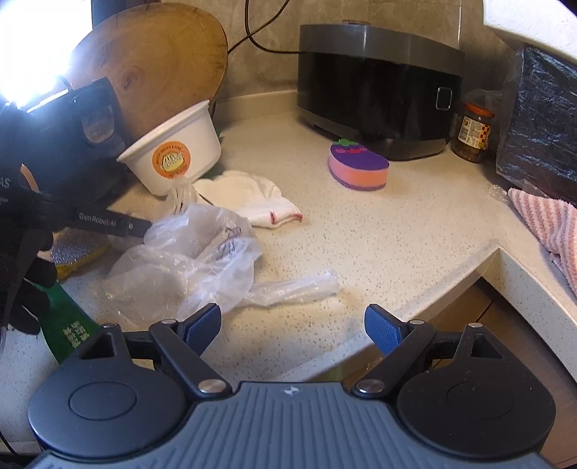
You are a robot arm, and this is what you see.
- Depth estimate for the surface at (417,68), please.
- The range from the camera to the surface at (417,68) is 0.305m.
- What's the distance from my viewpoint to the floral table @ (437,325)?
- I can't spot any floral table.
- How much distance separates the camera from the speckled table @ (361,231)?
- The depth at the speckled table @ (361,231) is 0.282m.
